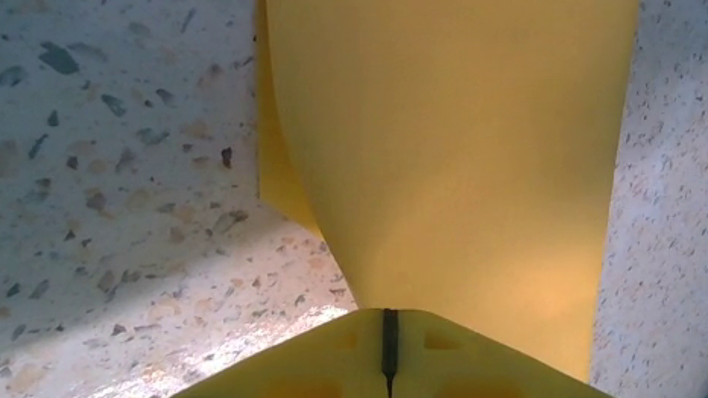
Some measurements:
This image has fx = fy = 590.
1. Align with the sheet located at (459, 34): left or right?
right
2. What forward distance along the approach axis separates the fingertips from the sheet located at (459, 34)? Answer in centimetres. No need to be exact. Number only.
4
